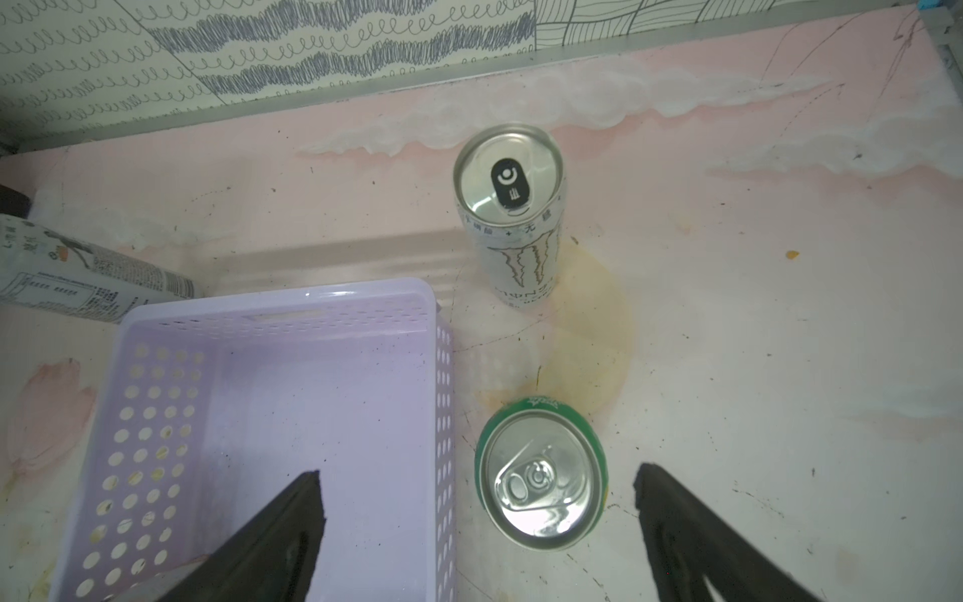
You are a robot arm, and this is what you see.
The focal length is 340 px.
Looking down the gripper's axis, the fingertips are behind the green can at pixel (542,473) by 0.041 m.
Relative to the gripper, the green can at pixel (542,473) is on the right.
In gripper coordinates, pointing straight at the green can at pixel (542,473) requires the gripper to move down.
